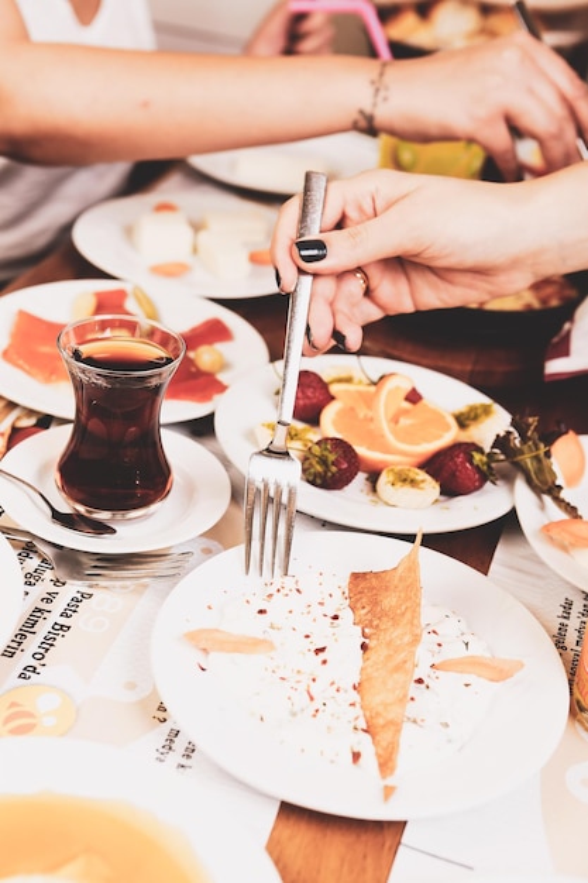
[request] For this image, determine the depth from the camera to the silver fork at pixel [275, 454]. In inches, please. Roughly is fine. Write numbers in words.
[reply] Twenty-eight inches.
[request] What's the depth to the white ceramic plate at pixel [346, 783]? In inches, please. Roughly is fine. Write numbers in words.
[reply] Twenty-three inches.
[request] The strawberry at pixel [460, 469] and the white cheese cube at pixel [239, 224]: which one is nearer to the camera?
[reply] The strawberry.
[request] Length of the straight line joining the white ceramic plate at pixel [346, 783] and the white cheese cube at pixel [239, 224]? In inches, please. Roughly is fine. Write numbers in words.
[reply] Twenty-one inches.
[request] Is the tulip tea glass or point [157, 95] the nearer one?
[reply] The tulip tea glass.
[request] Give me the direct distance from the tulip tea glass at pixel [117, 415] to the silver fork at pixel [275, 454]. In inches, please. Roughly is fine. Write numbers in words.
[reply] Three inches.
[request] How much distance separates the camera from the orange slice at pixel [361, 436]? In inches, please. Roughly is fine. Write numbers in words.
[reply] Thirty-one inches.
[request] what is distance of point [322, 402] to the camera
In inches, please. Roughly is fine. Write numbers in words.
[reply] Thirty-two inches.
